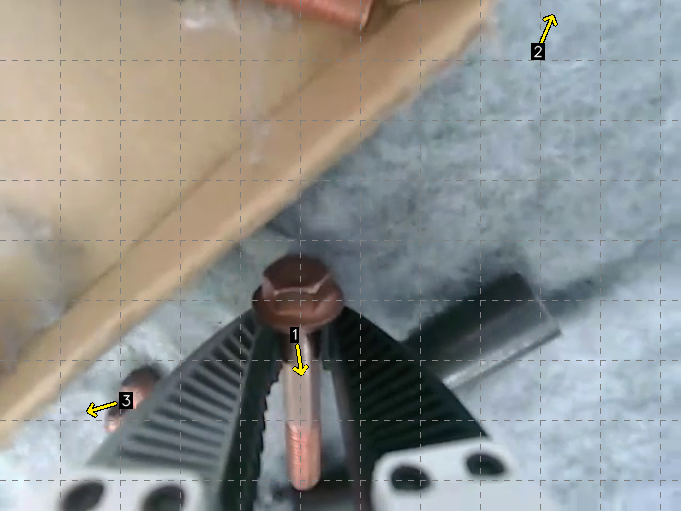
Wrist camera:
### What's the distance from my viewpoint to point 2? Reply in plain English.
That's 8.8cm.

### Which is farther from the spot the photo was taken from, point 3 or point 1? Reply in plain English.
Point 3 is deeper.

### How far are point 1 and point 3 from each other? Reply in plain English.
Somewhere around 7.2cm.

